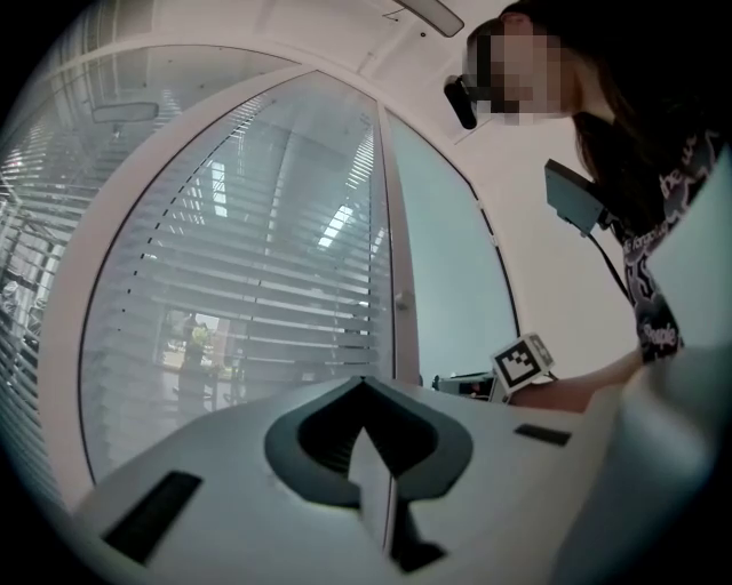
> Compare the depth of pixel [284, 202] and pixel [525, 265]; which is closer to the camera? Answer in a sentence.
I'd say pixel [284, 202].
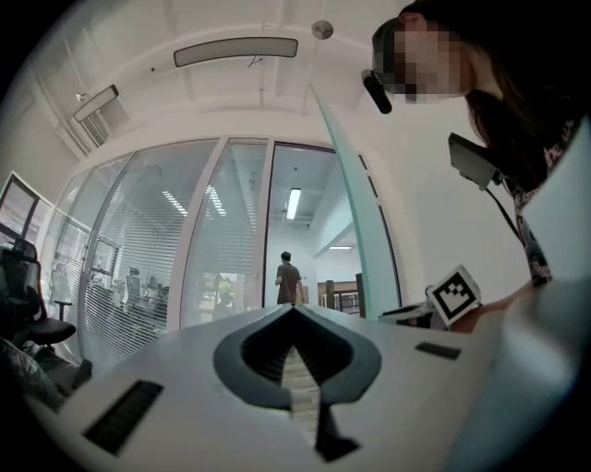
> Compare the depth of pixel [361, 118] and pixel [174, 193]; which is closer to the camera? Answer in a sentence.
I'd say pixel [174, 193].
